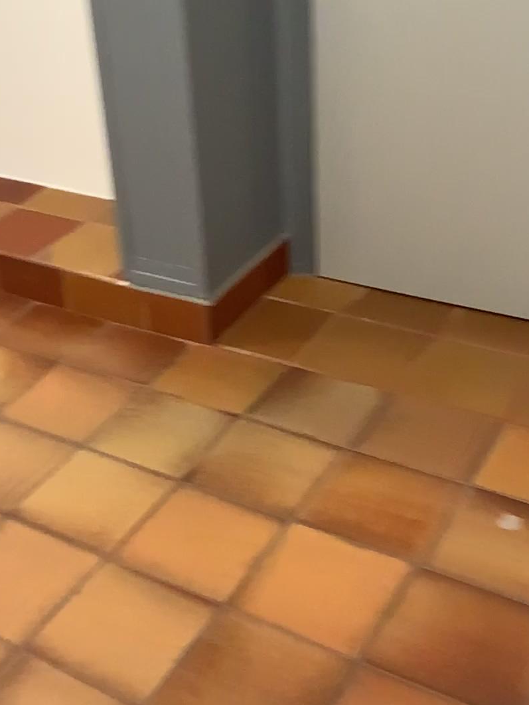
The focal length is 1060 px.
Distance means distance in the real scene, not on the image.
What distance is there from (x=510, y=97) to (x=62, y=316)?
3.89 feet

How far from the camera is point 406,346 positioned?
8.20 feet

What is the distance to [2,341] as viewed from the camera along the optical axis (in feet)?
8.50

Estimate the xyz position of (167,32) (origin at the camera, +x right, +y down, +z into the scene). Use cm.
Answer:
(-20, -66, 217)

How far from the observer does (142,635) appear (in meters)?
1.77

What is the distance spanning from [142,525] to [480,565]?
621 millimetres

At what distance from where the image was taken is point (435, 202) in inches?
99.2

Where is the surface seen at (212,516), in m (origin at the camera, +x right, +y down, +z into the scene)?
(-0.10, 0.31, 2.02)

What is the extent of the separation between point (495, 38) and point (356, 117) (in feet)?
1.26

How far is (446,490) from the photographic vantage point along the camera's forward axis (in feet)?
6.77

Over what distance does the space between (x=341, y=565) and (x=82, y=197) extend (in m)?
1.51

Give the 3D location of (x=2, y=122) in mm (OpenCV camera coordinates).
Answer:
(-766, -675, 3063)

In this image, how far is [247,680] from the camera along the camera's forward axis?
1.68 m

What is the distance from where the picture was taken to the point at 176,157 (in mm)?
2316

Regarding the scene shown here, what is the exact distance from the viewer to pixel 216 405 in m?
2.33

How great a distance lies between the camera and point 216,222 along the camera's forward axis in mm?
2528
